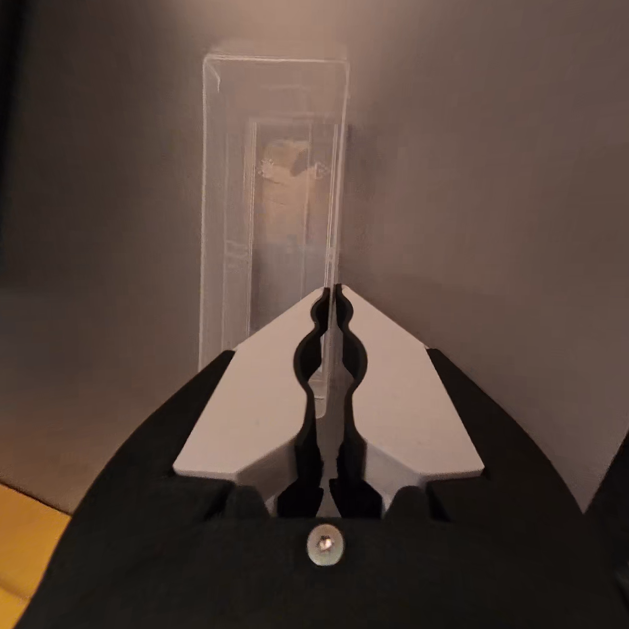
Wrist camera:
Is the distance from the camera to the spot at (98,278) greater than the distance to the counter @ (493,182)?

yes

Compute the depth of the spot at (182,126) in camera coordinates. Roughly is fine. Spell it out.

one hundred eighty millimetres

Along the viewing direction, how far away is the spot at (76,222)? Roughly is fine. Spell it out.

two hundred three millimetres

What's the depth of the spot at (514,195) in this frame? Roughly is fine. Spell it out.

one hundred forty-three millimetres

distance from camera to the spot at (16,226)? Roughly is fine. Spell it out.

two hundred fourteen millimetres

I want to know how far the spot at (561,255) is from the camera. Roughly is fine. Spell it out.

one hundred forty-one millimetres

